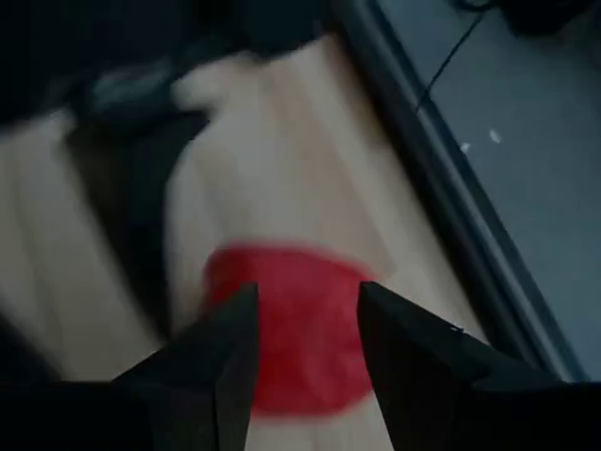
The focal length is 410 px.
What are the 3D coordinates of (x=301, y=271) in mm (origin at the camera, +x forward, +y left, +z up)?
(168, 0, -19)

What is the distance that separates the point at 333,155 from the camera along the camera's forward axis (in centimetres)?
26.2

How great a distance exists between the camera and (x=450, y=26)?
1.68 meters

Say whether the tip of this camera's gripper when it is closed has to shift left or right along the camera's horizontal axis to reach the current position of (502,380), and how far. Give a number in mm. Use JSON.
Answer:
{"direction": "right", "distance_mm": 25}

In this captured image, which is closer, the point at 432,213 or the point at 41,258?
the point at 41,258

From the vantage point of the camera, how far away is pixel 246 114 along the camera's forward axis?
0.25 metres

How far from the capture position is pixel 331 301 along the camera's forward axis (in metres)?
0.17

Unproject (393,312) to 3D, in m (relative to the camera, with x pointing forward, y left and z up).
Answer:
(0.086, -0.019, -0.018)

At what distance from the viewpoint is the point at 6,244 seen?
18.0 centimetres

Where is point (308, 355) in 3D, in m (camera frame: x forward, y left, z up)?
(0.157, -0.003, -0.050)

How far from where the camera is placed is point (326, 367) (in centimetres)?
16.0

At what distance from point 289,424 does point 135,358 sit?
0.267 ft

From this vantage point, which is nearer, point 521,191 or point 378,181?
point 378,181

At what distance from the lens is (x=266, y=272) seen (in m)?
0.17

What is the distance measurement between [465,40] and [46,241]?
1857 millimetres

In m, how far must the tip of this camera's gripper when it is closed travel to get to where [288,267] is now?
0.06

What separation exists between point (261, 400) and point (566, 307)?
5.105ft

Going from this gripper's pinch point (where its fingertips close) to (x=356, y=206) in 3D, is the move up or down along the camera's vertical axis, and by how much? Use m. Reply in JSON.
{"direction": "up", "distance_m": 0.031}

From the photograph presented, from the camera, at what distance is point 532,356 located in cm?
24.7

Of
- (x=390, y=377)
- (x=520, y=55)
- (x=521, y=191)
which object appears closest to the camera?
(x=390, y=377)

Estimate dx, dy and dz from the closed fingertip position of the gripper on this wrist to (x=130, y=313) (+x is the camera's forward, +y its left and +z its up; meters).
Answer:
(0.081, 0.085, -0.023)

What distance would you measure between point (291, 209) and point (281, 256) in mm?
70

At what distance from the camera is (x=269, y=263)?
16.8 centimetres

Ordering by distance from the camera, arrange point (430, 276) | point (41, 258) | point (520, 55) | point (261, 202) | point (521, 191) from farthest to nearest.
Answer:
point (520, 55)
point (521, 191)
point (430, 276)
point (261, 202)
point (41, 258)

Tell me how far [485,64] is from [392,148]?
167.3cm

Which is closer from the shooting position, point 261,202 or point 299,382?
point 299,382

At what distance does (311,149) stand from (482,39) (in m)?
1.81
